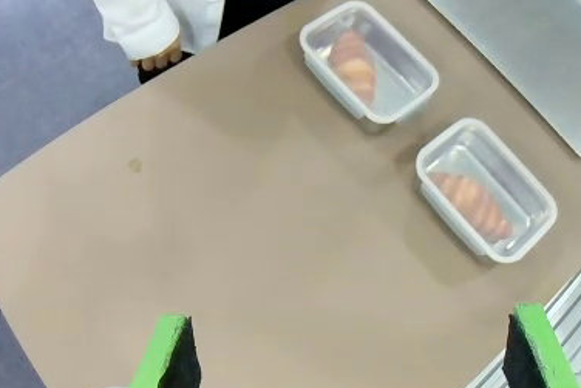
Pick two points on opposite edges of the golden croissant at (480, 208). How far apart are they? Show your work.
Real span ≈ 12.0 cm
Endpoints: (448, 173), (506, 237)
Span in pixels = √((506 - 448)² + (237 - 173)²) = 86 px
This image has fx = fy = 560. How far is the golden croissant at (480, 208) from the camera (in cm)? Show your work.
Depth = focal length × real span / span in pixels = 560 × 12.0 / 86 = 78.1 cm
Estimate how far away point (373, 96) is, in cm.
81.0
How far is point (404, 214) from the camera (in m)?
0.753
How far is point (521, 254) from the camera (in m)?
0.702
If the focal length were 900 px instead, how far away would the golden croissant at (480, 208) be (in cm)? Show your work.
Depth = focal length × real span / span in pixels = 900 × 12.0 / 86 = 125.6 cm
